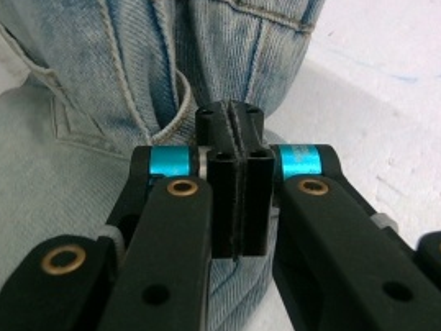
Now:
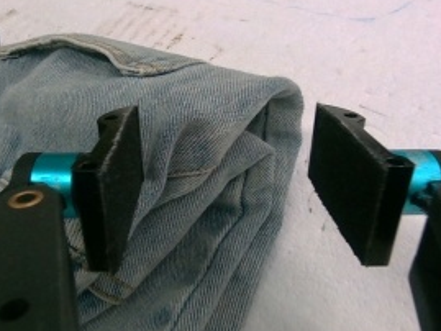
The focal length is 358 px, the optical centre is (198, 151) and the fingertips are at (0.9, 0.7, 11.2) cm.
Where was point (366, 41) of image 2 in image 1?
[402, 104]
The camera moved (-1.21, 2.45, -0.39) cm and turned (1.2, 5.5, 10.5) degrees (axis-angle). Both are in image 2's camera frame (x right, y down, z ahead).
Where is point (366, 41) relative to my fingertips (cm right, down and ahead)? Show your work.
Match in image 1: (402, 104)
Lens distortion: small
Corrected for the turn = (402, 104) rotated by (-1.2, -5.5, -10.5) degrees = (348, 82)
Disparity in y = 82 - 41 = 41 px
Pixels from centre = 82 - 151 = -69 px
Depth = (focal length × move down - pixels from centre × move ahead) / disparity = (358 × 2.45 - (-69) × (-0.39)) / 41 = (877.1 - 26.91) / 41 = 850.19 / 41 = 20.7 cm
Right of the camera = (x - centre x) × depth / focal length = (366 - 198) × 20.7 / 358 = 9.7 cm
Down from the camera = (y - centre y) × depth / focal length = (41 - 151) × 20.7 / 358 = -6.4 cm
Offset = (right, down, depth) - fingertips = (9.7, -6.4, 20.7) - (0.9, 0.7, 11.2) = (8.8, -7.1, 9.5) cm
Between the fingers? no
